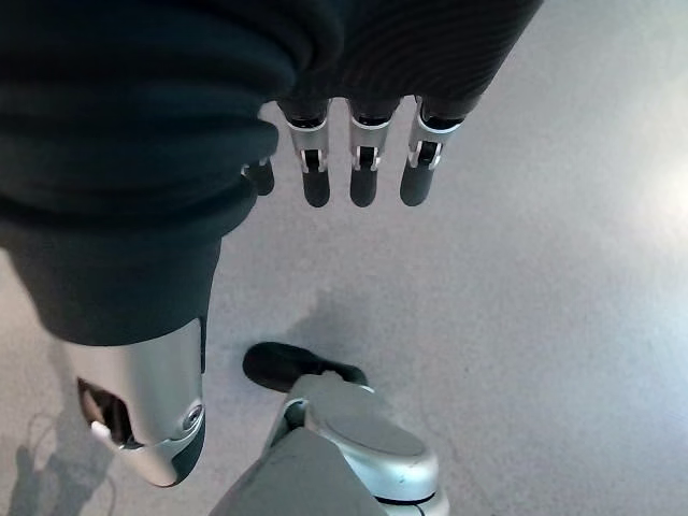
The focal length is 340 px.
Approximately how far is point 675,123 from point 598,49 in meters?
0.210

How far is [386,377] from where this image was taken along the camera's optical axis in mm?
550

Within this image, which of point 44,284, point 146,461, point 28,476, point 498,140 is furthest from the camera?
point 498,140

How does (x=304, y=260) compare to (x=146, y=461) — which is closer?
(x=146, y=461)

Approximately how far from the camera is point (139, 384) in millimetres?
92

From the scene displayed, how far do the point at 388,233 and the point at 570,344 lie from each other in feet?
1.172

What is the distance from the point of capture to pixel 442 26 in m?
0.070

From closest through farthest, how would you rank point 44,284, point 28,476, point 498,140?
1. point 44,284
2. point 28,476
3. point 498,140

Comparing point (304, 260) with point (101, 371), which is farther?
point (304, 260)

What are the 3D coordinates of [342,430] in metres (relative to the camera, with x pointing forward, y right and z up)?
(0.255, 0.010, -0.116)

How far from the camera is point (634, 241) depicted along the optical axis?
0.615 meters

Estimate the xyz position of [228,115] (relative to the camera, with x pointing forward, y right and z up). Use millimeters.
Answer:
(63, -18, 29)

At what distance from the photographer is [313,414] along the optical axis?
0.934 ft

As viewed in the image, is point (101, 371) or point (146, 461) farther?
point (146, 461)

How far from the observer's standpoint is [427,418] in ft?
1.788

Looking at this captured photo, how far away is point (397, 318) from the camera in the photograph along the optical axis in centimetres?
56.6

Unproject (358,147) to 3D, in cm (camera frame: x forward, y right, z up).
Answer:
(17.3, 1.5, 6.4)

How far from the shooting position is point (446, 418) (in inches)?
21.53

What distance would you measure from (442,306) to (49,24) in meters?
0.584

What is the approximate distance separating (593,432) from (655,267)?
0.316 metres

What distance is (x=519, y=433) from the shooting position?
0.550m

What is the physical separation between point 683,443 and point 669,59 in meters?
0.747

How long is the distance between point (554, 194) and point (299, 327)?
515mm
